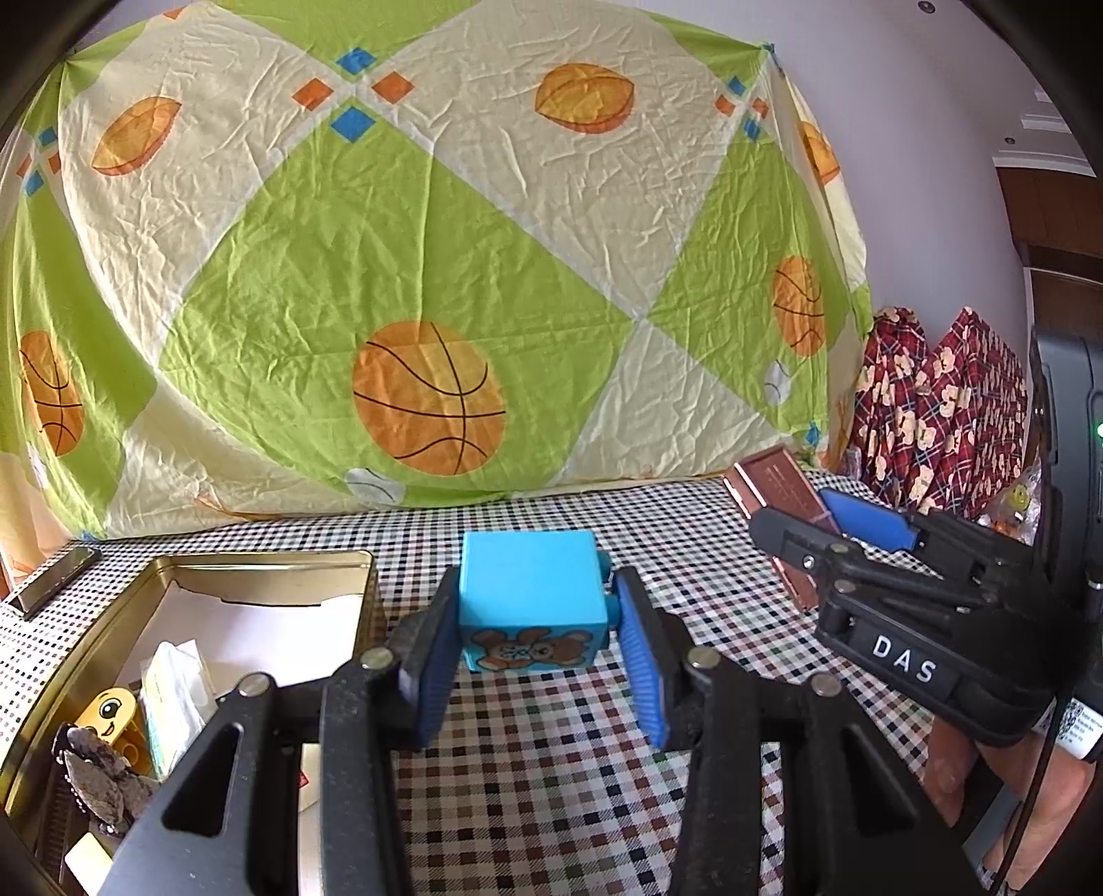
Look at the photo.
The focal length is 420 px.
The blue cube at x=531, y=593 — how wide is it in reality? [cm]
Close to 4.1 cm.

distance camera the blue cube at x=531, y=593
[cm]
Close to 10.5 cm.

